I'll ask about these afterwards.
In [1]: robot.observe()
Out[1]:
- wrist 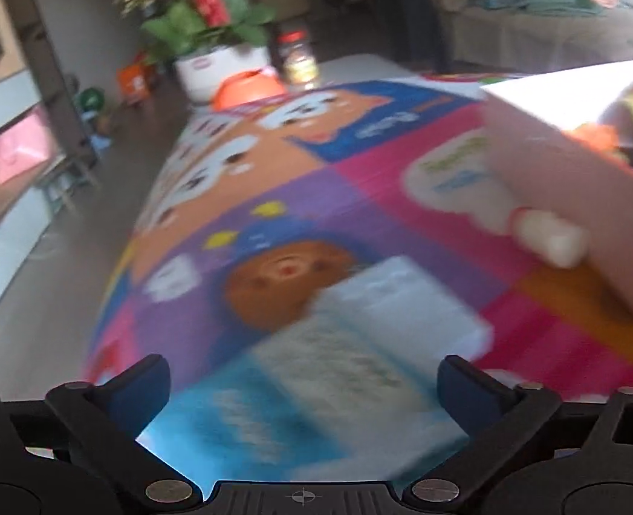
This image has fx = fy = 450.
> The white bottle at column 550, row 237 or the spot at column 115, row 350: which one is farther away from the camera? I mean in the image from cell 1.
The spot at column 115, row 350.
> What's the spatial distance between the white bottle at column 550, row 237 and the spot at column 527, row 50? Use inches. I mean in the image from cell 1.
52.3 inches.
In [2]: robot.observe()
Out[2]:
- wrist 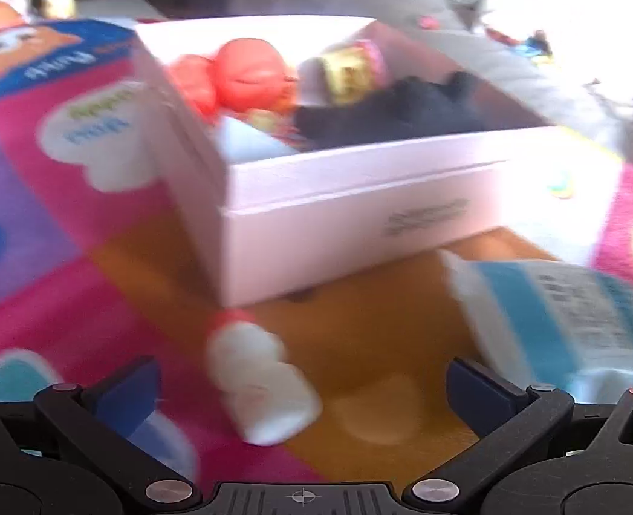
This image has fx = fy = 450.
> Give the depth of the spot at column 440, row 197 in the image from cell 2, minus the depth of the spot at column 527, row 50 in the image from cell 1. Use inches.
-40.8 inches.
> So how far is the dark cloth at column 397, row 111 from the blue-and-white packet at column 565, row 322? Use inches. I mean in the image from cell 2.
4.9 inches.
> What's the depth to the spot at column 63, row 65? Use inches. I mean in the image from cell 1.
97.7 inches.
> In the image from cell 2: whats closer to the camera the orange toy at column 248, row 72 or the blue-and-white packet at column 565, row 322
The blue-and-white packet.
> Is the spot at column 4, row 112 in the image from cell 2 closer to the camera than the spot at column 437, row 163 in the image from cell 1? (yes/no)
Yes.
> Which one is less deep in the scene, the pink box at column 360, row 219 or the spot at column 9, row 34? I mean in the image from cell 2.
The pink box at column 360, row 219.
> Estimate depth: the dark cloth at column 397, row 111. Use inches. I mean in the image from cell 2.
8.2 inches.
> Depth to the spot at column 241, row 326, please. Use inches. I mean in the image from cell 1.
9.8 inches.
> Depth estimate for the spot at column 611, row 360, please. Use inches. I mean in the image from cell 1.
7.0 inches.
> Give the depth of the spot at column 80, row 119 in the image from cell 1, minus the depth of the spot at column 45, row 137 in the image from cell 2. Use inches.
85.9 inches.
